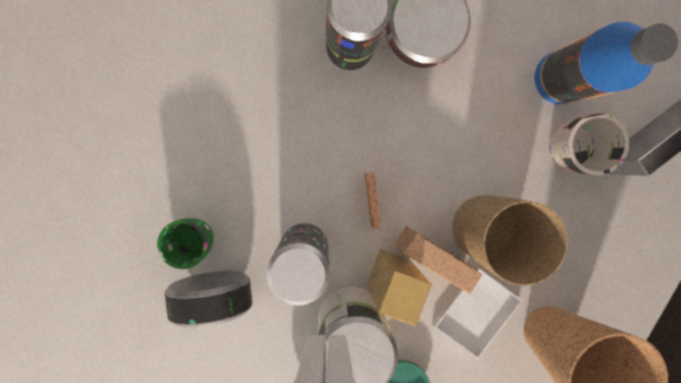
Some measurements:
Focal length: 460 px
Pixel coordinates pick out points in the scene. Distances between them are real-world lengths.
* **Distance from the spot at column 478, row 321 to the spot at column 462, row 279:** 9.4 centimetres
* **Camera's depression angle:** 86°
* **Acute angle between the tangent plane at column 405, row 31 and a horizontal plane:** 0°
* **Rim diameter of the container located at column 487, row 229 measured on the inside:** 7.4 centimetres
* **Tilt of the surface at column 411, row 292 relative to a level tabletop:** 0°
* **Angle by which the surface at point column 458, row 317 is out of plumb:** 90°
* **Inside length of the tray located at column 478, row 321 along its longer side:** 8.0 centimetres
